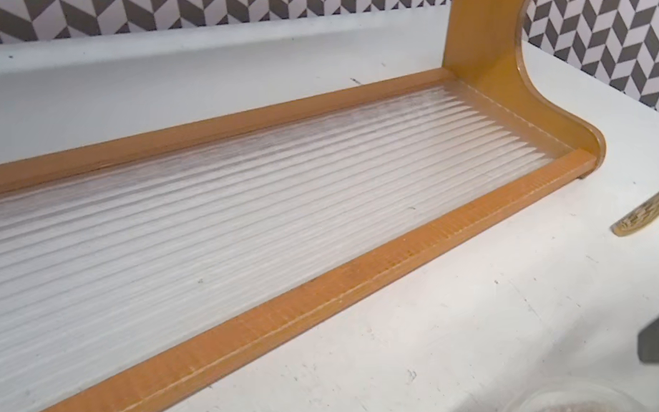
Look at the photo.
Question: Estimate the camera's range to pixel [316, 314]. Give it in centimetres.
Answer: about 25.8 centimetres

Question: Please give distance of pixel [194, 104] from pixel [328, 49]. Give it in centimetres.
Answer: about 17.3 centimetres

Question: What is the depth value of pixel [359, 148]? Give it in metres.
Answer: about 0.389 metres

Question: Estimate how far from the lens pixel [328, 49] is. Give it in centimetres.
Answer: about 55.0 centimetres

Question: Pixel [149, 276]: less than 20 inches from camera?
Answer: yes

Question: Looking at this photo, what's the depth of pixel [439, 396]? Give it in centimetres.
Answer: about 22.5 centimetres

